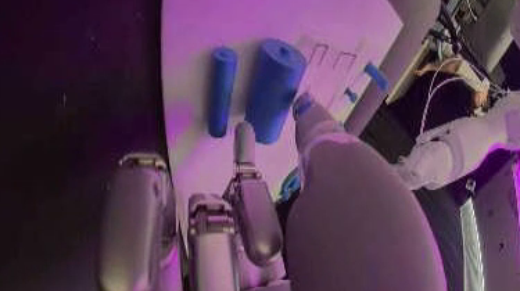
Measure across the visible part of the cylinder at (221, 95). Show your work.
True span: about 4.8 cm
Endpoints: (218, 136), (225, 47)
Apparent span = sqrt((225 - 218)^2 + (136 - 47)^2) = 89 px
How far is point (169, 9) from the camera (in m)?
0.063
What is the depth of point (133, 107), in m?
0.081
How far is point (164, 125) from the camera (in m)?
0.104
